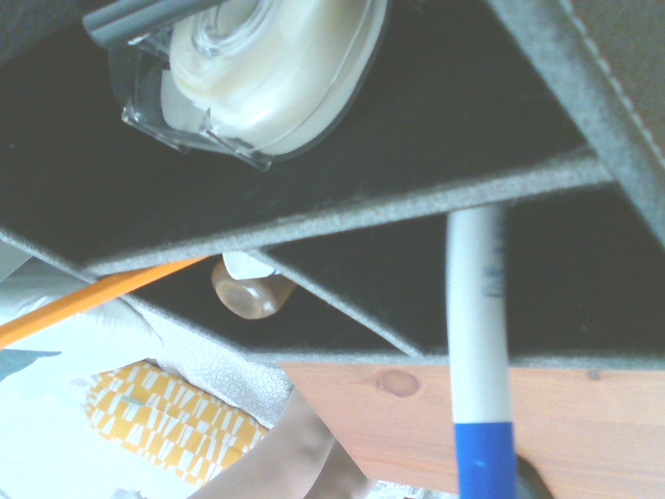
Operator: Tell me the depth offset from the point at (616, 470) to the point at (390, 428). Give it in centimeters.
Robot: 8.6 centimeters.
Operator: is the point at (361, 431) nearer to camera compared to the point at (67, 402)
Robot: Yes.
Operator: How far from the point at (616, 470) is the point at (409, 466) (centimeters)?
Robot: 14.3 centimeters.
